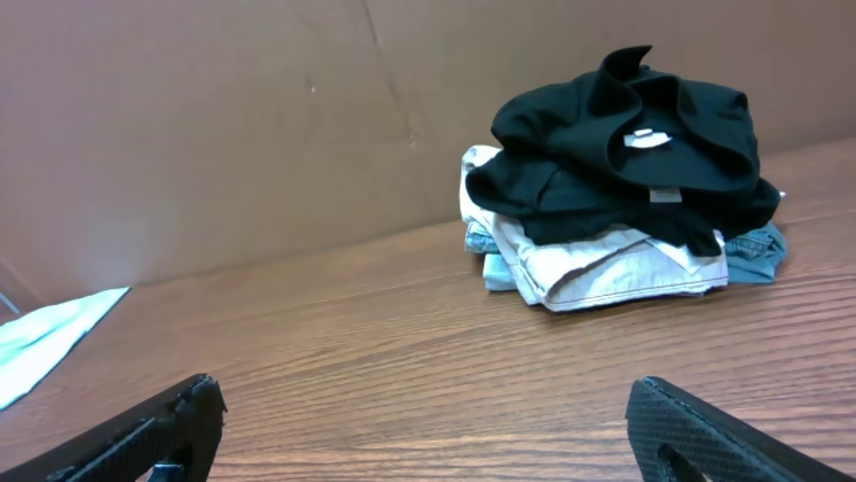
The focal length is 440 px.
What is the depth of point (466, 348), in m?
0.388
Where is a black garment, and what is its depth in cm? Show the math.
Pixel: (566, 180)
Edges: (620, 222), (633, 48)
Apparent size = sqrt((633 - 620)^2 + (222 - 48)^2) = 174 px
Physical size ≈ 14.1 cm
Distance from the camera = focal length * physical size / apparent size = 440 * 14.1 / 174 = 35.7 cm
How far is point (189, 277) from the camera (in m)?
0.751
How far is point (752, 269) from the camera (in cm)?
35.6
